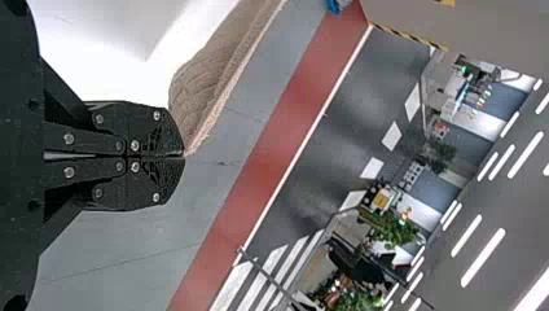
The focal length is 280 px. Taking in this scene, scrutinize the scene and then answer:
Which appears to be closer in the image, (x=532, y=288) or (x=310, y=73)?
(x=310, y=73)

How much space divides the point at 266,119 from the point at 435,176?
1294.5cm

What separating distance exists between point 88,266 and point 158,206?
0.503 metres

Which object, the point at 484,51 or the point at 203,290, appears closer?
the point at 484,51

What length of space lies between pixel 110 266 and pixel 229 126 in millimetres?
1202

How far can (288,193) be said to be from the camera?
3596mm

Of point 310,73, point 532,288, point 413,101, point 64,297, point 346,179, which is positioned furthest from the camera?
point 413,101

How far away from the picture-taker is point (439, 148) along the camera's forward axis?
41.809 feet

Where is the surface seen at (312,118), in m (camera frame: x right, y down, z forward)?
(0.364, -0.384, 3.022)

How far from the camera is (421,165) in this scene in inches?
519.15

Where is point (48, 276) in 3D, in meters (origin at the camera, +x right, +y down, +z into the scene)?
(-1.223, 0.650, 1.482)

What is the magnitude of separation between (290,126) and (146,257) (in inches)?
64.53

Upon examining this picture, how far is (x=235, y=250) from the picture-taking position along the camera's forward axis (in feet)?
10.531

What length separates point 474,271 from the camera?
4.930 m

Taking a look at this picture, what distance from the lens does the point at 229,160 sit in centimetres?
223.4

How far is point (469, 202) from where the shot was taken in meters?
9.423

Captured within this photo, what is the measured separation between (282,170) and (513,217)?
4633 mm

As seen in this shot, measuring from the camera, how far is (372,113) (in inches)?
182.63

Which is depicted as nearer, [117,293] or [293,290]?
[117,293]

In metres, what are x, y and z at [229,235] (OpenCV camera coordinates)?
(-0.506, 0.836, 2.905)

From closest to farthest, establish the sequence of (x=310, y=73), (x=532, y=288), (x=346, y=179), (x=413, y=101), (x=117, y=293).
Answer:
(x=117, y=293)
(x=310, y=73)
(x=532, y=288)
(x=346, y=179)
(x=413, y=101)

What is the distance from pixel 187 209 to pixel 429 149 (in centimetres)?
1326.9

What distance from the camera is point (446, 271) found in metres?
6.710
